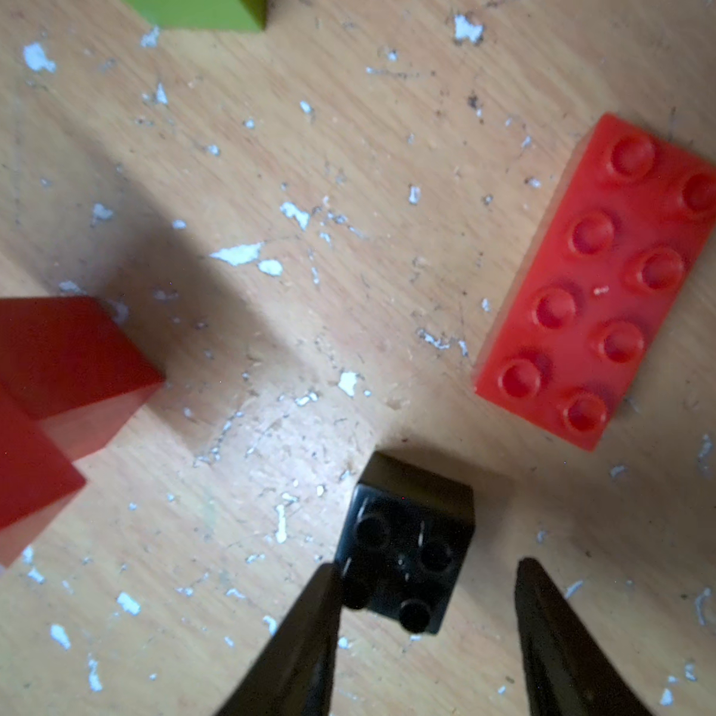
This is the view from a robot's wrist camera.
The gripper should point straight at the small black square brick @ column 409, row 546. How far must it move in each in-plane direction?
0.3 cm left; 0.7 cm up
